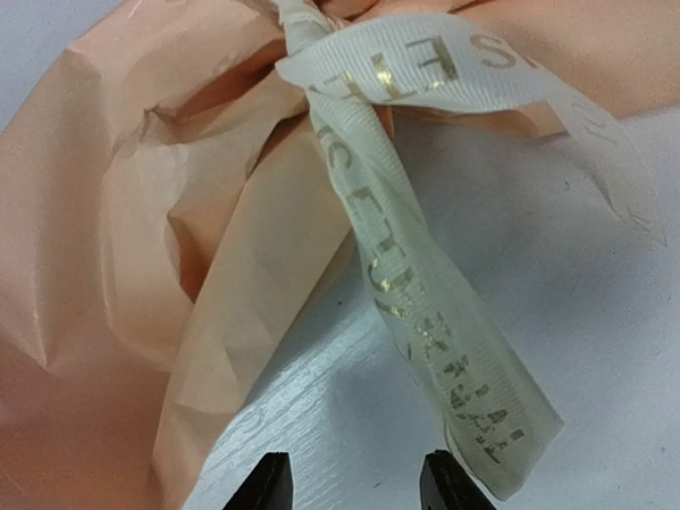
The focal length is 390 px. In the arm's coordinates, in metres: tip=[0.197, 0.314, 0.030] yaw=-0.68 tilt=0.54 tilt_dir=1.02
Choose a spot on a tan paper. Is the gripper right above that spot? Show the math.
Tan paper: at (175, 224)
Spot straight below the gripper: (369, 428)
Gap right in the image ≈ -0.040 m
Gap up in the image ≈ 0.060 m
Image right, in the arm's axes = (cos(yaw), sin(yaw)) = (cos(-0.68), sin(-0.68)) = (0.778, -0.629)
Image up, in the arm's axes = (-sin(yaw), cos(yaw)) = (0.629, 0.778)
Move = gap right × image right + gap up × image up = -0.040 × (0.778, -0.629) + 0.060 × (0.629, 0.778) = (0.007, 0.072) m
Goal = tip + move = (0.197, 0.314) + (0.007, 0.072) = (0.204, 0.386) m
Distance to move = √(0.007² + 0.072²) = 0.072 m
Lined up (within 0.02 m)? 0.072 ≥ 0.02, so no
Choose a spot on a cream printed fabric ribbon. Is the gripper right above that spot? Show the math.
Cream printed fabric ribbon: at (420, 59)
Spot straight below the gripper: (369, 428)
Gap right in the image ≈ 0.011 m
Gap up in the image ≈ 0.085 m
Image right, in the arm's axes = (cos(yaw), sin(yaw)) = (cos(-0.68), sin(-0.68)) = (0.778, -0.629)
Image up, in the arm's axes = (-sin(yaw), cos(yaw)) = (0.629, 0.778)
Move = gap right × image right + gap up × image up = 0.011 × (0.778, -0.629) + 0.085 × (0.629, 0.778) = (0.062, 0.059) m
Goal = tip + move = (0.197, 0.314) + (0.062, 0.059) = (0.259, 0.373) m
Distance to move = √(0.062² + 0.059²) = 0.086 m
Lined up (within 0.02 m)? 0.086 ≥ 0.02, so no
